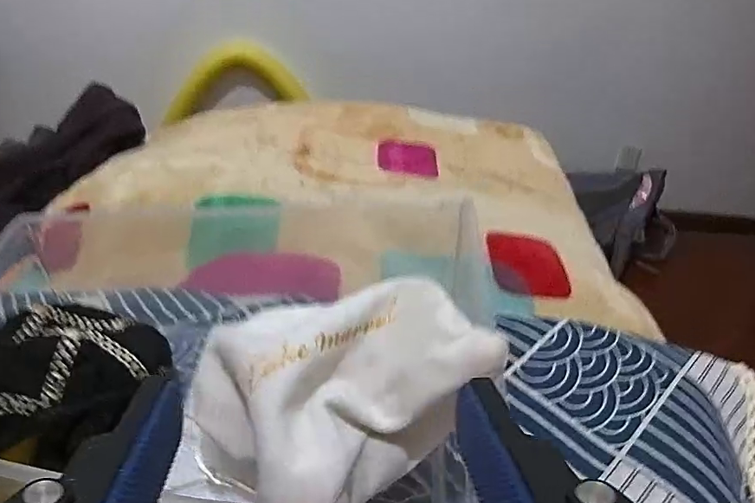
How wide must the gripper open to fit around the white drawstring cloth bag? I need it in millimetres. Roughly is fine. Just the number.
70
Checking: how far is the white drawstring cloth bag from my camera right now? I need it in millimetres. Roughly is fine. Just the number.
166
